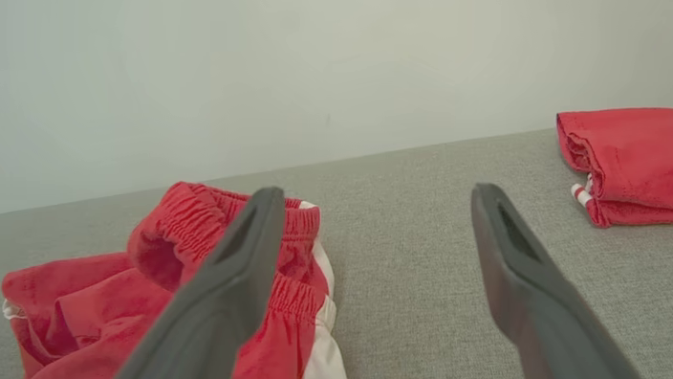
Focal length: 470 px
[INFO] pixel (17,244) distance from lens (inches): 19
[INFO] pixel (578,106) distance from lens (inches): 24
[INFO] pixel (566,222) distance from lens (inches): 12
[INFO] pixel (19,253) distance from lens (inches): 19
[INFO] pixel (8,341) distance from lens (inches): 14
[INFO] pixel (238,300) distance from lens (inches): 3
